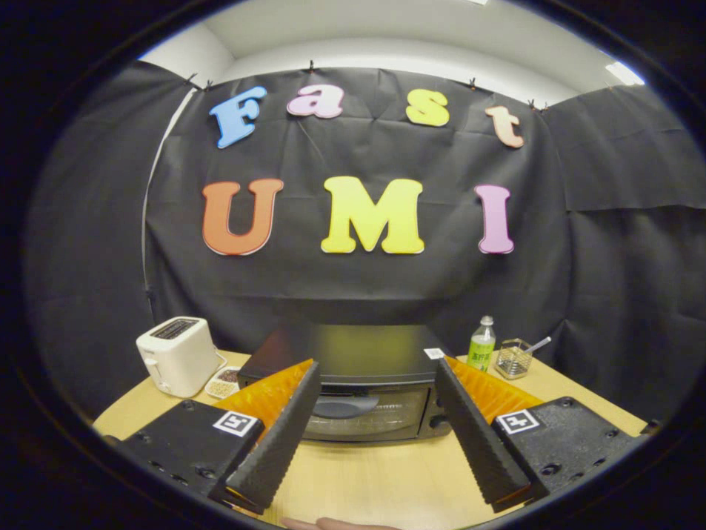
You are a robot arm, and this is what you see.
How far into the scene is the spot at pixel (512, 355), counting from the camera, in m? 0.482
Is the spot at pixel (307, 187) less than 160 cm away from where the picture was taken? yes
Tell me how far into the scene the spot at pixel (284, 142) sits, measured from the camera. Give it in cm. 76.2
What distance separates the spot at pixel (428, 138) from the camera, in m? 0.776
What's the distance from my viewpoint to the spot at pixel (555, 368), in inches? 27.9
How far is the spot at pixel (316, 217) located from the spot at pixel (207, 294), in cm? 49.6
